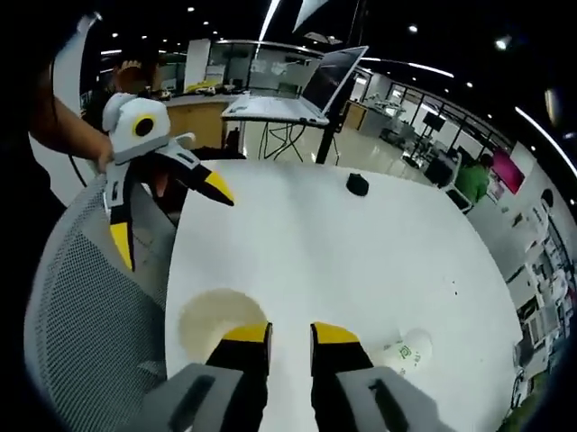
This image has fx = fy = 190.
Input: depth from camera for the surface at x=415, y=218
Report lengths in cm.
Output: approx. 49.9 cm
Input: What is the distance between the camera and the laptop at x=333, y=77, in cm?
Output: approx. 38.1 cm
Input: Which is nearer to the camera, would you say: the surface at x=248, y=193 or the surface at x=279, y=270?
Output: the surface at x=279, y=270
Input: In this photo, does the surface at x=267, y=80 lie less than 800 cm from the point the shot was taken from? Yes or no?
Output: yes
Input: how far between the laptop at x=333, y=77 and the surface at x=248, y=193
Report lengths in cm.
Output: approx. 40.0 cm
